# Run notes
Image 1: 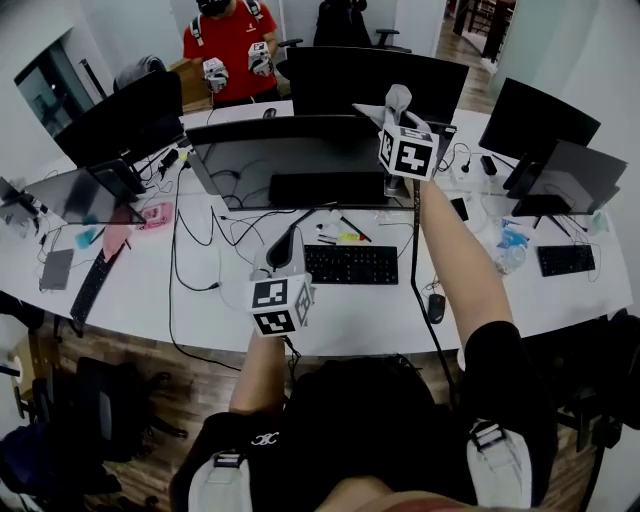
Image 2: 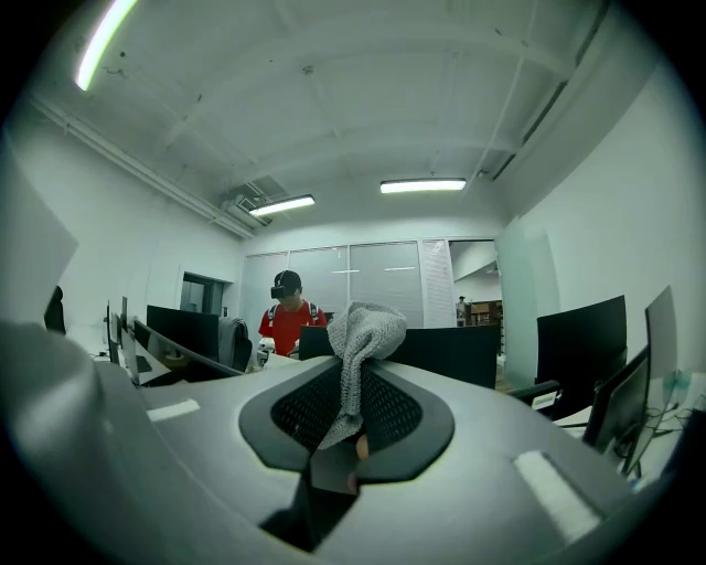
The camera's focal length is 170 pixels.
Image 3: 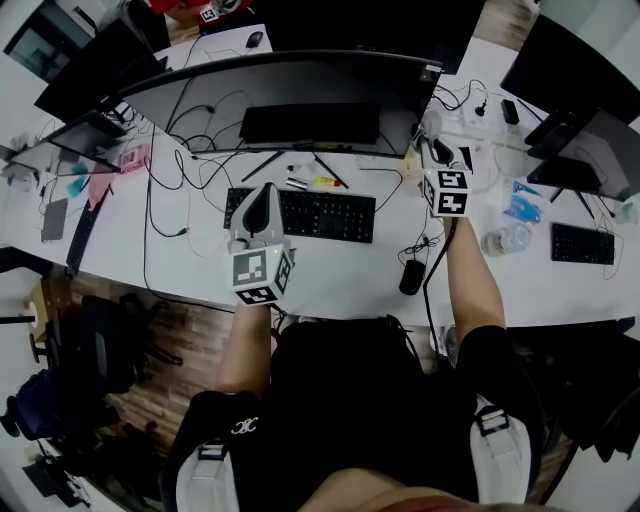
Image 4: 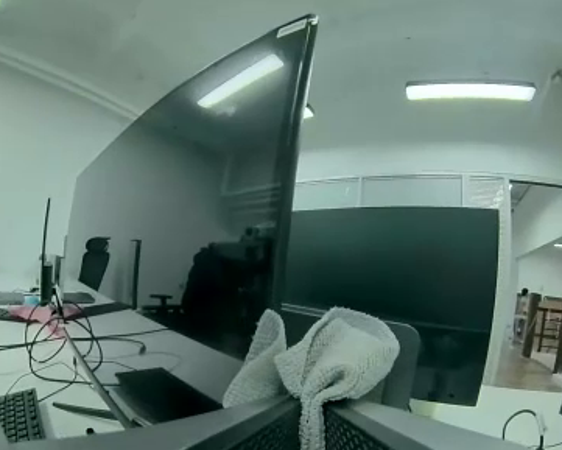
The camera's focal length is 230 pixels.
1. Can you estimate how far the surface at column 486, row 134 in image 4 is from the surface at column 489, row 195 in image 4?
approximately 0.75 m
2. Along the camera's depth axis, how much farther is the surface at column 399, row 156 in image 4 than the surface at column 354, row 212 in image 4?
approximately 2.09 m
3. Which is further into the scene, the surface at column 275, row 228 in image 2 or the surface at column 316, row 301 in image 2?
the surface at column 275, row 228 in image 2
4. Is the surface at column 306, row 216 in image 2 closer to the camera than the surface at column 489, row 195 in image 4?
no
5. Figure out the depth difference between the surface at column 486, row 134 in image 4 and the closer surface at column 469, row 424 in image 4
approximately 1.79 m
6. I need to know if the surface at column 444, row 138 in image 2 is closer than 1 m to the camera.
no
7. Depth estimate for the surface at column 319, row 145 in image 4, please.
approximately 3.26 m
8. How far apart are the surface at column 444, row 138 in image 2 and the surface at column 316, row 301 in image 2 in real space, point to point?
approximately 3.19 m
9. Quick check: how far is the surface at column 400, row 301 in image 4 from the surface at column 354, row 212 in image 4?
approximately 0.21 m
